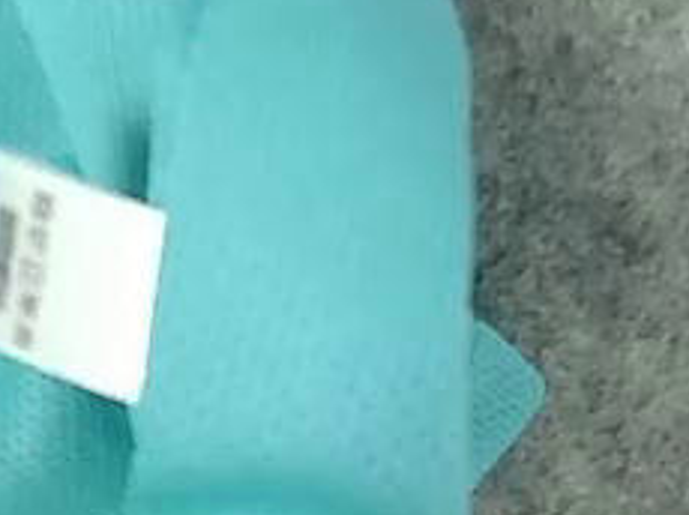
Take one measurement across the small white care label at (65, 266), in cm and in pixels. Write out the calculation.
Physical size ≈ 1.8 cm
Edges: (49, 373), (79, 180)
Size in pixels = sqrt((79 - 49)^2 + (373 - 180)^2) = 195 px
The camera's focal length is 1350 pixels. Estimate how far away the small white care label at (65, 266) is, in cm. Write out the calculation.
Depth = focal length * physical size / size in pixels = 1350 * 1.8 / 195 = 12.5 cm
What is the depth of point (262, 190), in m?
0.115
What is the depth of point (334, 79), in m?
0.116
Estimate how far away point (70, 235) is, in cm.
12.5
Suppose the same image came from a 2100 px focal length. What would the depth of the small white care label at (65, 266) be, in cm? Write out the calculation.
Depth = focal length * physical size / size in pixels = 2100 * 1.8 / 195 = 19.4 cm
